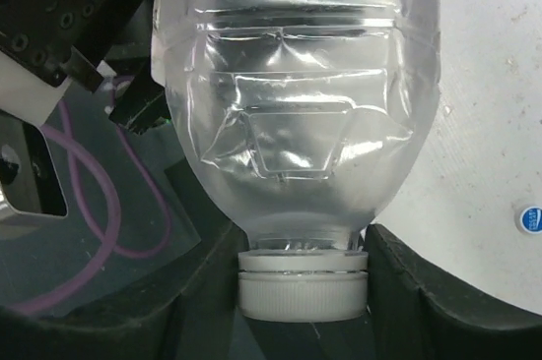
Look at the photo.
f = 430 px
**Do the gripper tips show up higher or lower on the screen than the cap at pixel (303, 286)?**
Higher.

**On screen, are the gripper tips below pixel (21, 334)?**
No.

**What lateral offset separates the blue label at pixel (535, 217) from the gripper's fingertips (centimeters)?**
Right 23.2 cm.

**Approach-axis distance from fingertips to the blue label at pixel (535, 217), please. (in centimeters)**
Roughly 15.8 cm.

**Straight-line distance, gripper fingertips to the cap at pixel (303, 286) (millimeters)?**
Roughly 46 mm.

